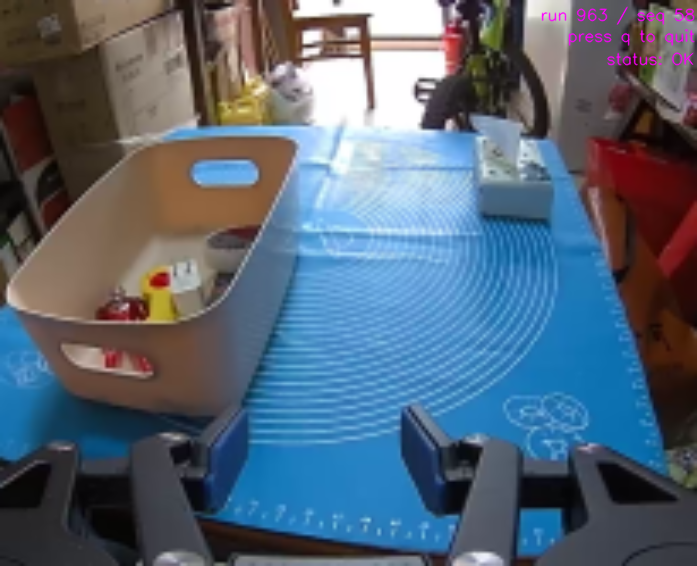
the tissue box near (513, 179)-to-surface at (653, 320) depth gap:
211 mm
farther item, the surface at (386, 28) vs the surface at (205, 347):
The surface at (386, 28)
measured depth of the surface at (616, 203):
821 mm
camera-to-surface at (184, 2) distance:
1261 mm
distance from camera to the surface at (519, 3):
1830 mm
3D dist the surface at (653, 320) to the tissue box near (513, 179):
442 mm
